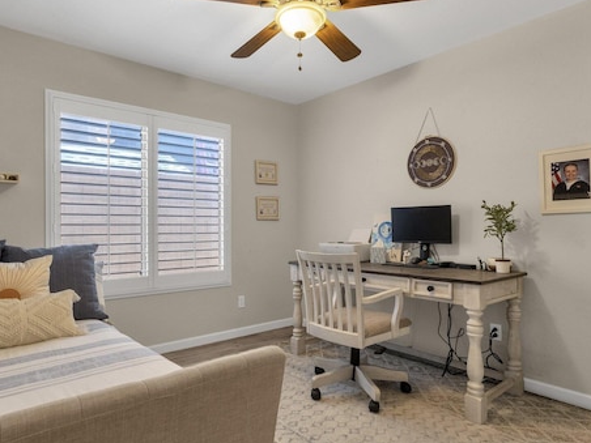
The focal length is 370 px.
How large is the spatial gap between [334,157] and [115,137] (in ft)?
7.17

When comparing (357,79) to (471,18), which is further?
(357,79)

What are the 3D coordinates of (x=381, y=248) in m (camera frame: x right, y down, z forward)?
(0.75, 0.25, 3.31)

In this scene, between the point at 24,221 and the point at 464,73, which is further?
the point at 464,73

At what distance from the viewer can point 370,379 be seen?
2.56 m

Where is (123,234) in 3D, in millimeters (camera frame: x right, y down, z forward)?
(-1467, 113, 3025)

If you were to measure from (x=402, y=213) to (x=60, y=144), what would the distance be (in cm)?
284

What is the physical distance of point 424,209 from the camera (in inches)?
123

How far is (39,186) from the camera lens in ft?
8.65

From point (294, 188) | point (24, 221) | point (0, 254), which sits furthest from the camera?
point (294, 188)

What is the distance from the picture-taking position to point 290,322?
4.27m

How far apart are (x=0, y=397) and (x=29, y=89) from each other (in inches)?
93.8

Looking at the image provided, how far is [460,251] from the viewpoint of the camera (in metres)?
3.04

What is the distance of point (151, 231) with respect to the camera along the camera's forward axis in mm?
3186

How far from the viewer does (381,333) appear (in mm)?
2453

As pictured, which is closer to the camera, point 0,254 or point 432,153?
point 0,254

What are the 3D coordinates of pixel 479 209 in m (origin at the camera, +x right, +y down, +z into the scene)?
(1.42, -0.09, 2.95)

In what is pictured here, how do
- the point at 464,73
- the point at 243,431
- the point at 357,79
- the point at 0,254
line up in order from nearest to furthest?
the point at 243,431 < the point at 0,254 < the point at 464,73 < the point at 357,79

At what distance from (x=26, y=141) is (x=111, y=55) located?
3.30 ft

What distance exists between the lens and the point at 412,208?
319cm

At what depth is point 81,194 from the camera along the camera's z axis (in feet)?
9.23

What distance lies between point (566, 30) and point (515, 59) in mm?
307

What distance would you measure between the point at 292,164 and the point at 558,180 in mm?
2586
